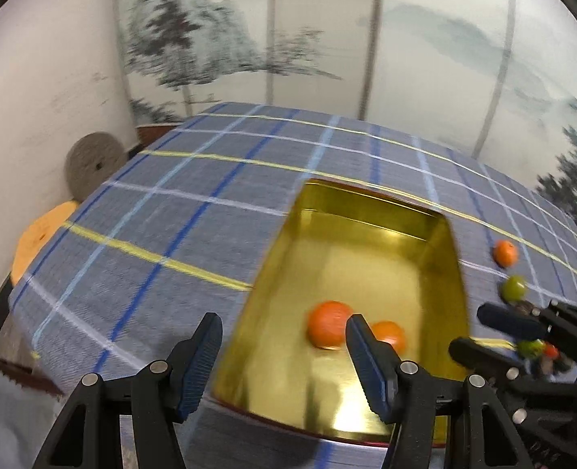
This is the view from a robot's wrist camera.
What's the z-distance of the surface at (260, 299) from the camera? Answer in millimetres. 190 millimetres
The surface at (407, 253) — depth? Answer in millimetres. 264 millimetres
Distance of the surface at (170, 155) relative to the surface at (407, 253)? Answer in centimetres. 42.0 centimetres
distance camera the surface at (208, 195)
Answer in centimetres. 32.2 centimetres
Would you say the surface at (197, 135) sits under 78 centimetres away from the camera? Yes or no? yes
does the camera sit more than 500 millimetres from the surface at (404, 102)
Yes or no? yes
